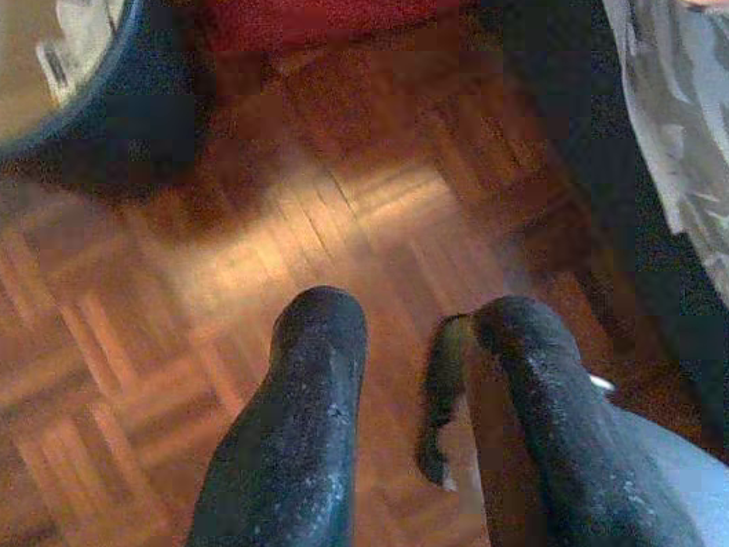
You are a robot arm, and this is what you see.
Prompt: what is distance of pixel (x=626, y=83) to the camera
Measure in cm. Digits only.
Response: 39.0

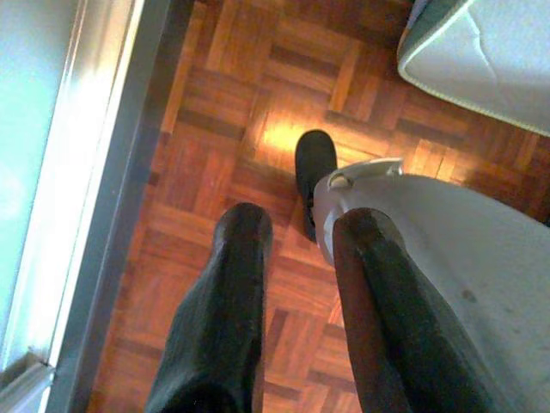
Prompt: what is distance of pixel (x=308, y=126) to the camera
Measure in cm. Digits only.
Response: 59.3

